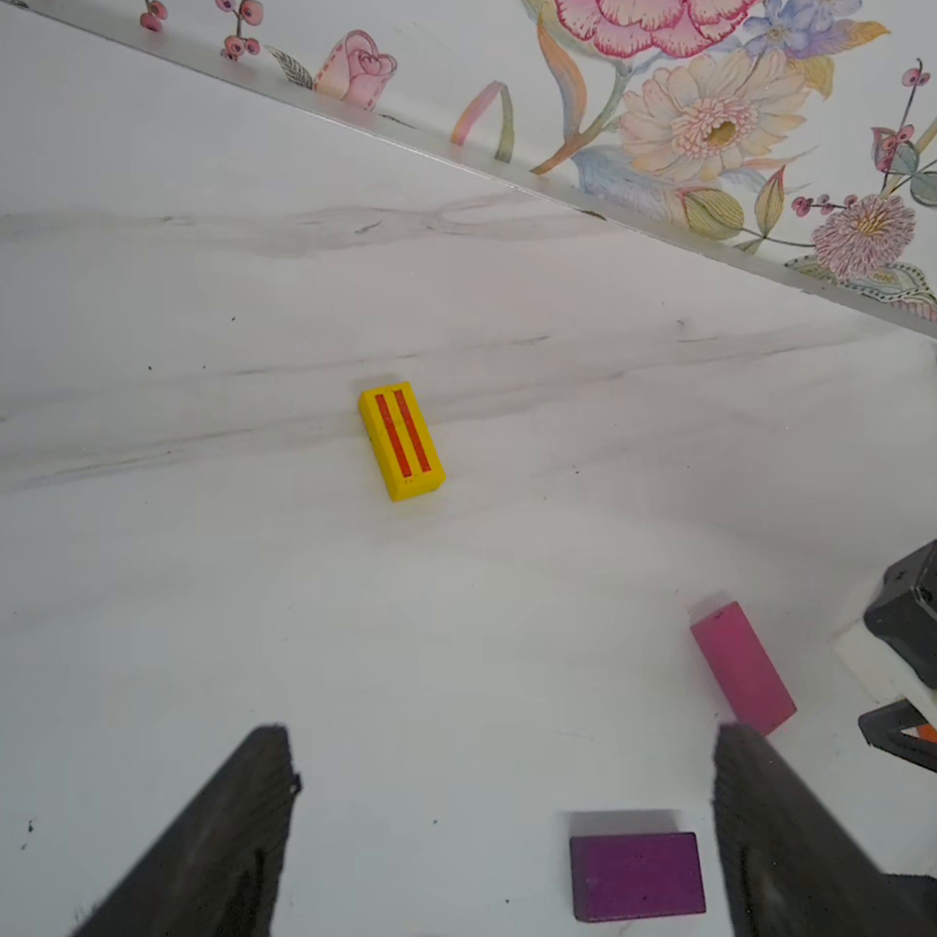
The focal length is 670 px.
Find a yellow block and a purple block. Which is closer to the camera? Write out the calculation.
Yellow block: at (390, 412), depth: about 35.9 cm
Purple block: at (636, 876), depth: about 29.0 cm
Comparison: 29.0 < 35.9
Answer: purple block
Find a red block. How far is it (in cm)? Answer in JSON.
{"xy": [728, 644], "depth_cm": 36.3}
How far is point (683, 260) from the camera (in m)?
0.53
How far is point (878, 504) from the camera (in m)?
0.48
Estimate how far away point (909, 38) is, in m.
0.47
